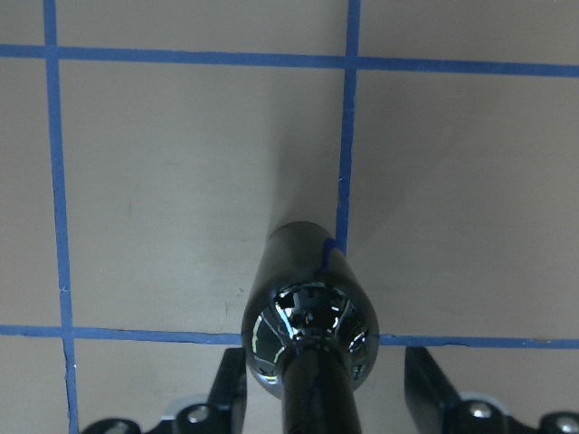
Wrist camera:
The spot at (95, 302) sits 368 millimetres from the camera.
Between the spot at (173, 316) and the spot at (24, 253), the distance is 138 millimetres.
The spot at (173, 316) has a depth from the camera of 371 millimetres.
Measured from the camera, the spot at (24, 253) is 360 millimetres away.
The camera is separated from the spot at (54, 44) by 331 millimetres.
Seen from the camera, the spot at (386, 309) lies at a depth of 373 millimetres.
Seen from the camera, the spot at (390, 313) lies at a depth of 374 millimetres.
